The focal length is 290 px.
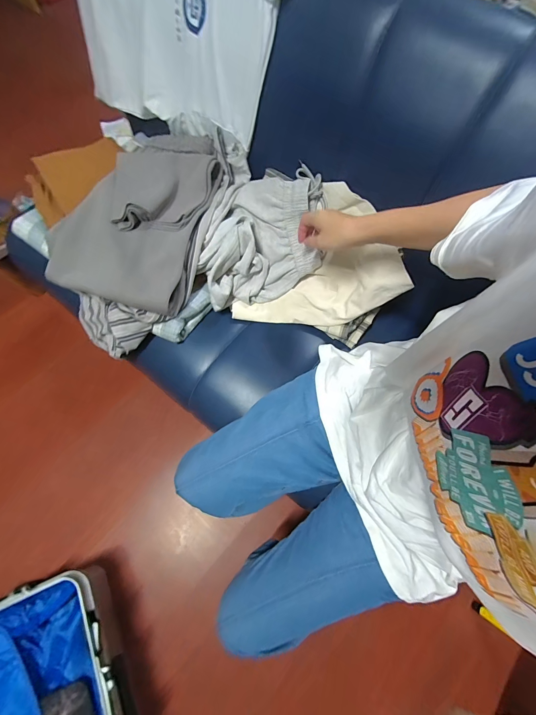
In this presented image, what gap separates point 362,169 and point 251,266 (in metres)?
0.272

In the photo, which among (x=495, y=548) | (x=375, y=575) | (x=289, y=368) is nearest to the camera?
(x=495, y=548)

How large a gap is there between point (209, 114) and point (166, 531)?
1.119 meters

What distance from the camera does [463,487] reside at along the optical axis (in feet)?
0.786

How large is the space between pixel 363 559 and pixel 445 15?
0.778 metres

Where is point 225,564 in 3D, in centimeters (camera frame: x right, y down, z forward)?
(-12.8, 62.3, 87.1)

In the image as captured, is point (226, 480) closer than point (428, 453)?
No

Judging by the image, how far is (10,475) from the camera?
956 millimetres

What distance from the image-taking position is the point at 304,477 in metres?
0.488

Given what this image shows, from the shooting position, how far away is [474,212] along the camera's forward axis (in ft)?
1.032

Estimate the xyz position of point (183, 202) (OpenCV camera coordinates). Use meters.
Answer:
(-0.183, -0.334, 0.655)

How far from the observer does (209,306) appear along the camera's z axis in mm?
659

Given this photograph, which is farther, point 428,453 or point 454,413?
point 428,453

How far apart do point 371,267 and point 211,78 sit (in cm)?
51.3

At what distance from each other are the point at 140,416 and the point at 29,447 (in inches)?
13.89

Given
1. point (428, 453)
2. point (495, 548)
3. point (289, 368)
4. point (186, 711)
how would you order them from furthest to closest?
point (186, 711) > point (289, 368) > point (428, 453) > point (495, 548)

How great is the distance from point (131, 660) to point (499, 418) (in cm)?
102.3

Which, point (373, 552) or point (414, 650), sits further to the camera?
point (414, 650)

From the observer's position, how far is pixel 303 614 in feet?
1.473

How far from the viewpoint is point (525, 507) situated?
0.196 metres

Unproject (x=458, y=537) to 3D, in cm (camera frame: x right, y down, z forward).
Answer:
(17.5, 16.5, 26.1)

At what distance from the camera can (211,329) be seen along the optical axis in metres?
0.674

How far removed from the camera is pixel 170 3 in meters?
0.584
